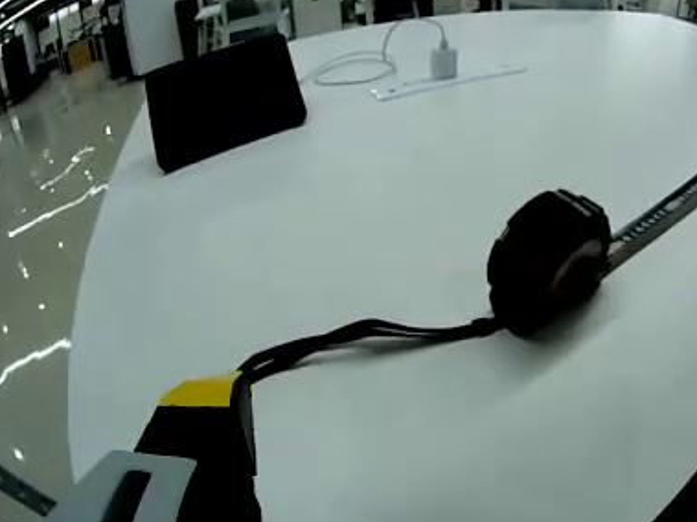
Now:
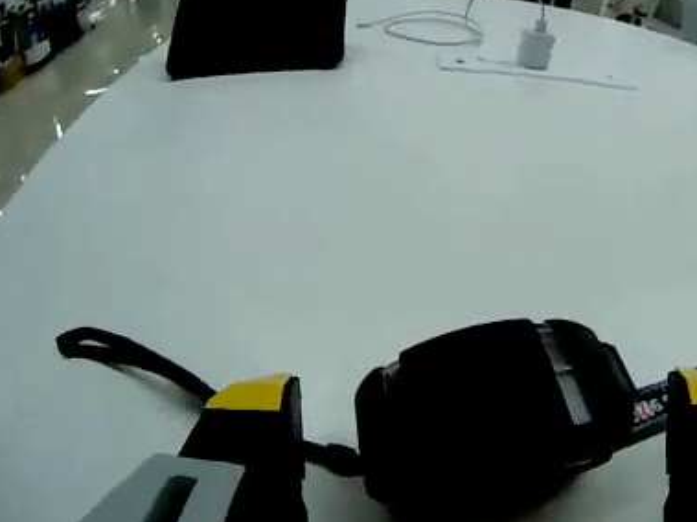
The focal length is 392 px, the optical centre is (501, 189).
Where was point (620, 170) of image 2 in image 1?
[541, 130]
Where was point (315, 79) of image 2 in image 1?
[297, 135]
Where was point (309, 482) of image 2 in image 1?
[468, 347]
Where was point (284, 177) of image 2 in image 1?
[332, 204]
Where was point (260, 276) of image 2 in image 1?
[363, 262]
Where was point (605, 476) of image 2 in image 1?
[611, 286]
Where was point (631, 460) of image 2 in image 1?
[623, 274]
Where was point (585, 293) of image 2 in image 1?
hidden
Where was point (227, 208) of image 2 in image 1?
[306, 236]
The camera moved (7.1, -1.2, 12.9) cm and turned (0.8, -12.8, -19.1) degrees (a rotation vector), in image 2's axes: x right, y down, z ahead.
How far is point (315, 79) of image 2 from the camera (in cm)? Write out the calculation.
In image 1: (297, 135)
Lens distortion: too large to triangulate
Depth ≈ 35.8 cm
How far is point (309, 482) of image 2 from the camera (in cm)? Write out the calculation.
In image 1: (468, 347)
Lens distortion: too large to triangulate
Depth ≈ 10.5 cm
